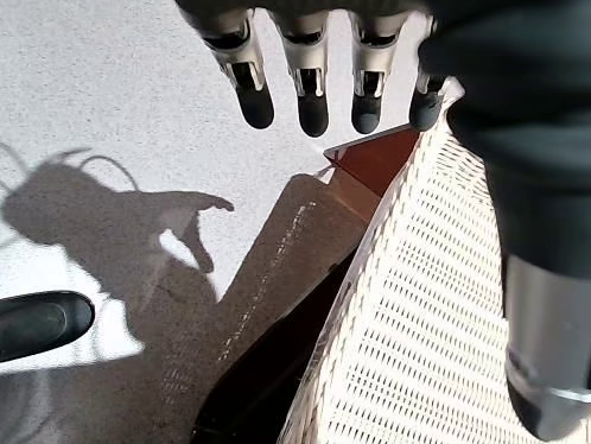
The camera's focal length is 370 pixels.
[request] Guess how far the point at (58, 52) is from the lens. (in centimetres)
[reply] Maybe 48.6 centimetres.
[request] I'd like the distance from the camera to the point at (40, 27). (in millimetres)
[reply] 482 millimetres from the camera.
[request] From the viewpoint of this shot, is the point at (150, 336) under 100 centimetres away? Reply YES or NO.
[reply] YES
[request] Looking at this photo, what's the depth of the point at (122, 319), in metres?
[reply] 0.484 metres from the camera.
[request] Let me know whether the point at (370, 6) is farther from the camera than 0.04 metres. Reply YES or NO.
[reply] YES
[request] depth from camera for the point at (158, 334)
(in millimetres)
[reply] Around 499 millimetres.
